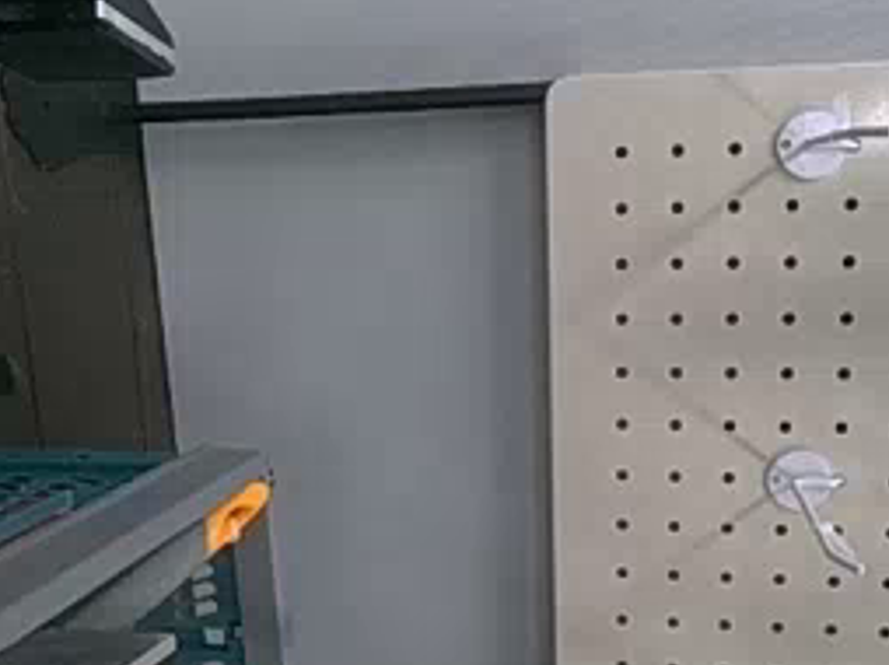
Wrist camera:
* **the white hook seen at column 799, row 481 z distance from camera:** 40.8 centimeters.
